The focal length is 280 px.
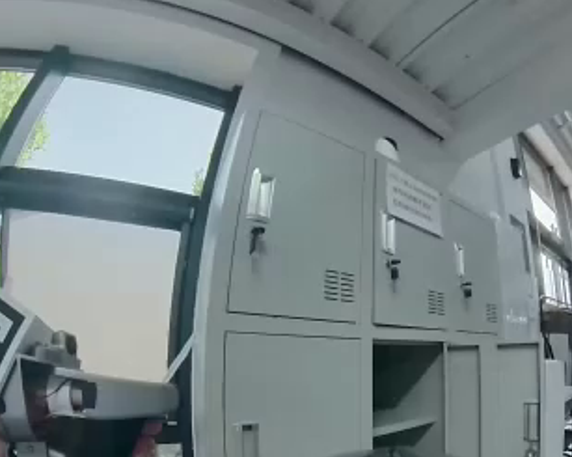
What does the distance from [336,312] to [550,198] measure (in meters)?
5.050

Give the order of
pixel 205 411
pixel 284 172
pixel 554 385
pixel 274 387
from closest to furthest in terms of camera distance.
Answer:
pixel 205 411 → pixel 274 387 → pixel 284 172 → pixel 554 385

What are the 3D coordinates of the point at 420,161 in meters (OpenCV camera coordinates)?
(0.728, -0.419, 1.527)

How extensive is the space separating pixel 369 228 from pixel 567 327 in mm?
2300

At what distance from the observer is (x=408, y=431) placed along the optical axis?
631 millimetres

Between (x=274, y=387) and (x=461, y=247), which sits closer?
(x=274, y=387)

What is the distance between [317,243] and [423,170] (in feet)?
4.034

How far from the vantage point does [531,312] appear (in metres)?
1.566

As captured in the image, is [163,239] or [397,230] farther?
[163,239]

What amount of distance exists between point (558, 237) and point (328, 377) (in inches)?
176.84

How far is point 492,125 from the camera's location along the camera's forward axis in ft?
4.513

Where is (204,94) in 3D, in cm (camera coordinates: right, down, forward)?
(-41.0, -63.9, 143.3)

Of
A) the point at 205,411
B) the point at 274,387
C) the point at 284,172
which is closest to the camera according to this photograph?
the point at 205,411

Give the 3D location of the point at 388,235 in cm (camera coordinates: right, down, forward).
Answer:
(23.2, 1.0, 63.4)

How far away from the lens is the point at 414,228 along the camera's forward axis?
684mm

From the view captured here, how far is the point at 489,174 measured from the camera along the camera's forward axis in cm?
186.0

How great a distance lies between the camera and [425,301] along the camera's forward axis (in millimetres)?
615

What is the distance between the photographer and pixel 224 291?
479 mm

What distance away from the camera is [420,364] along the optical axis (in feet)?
2.210

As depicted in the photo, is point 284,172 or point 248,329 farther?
point 284,172

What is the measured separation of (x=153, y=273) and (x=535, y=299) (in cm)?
263.5

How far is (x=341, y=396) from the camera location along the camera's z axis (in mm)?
462

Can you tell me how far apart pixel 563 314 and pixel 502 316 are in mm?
1725
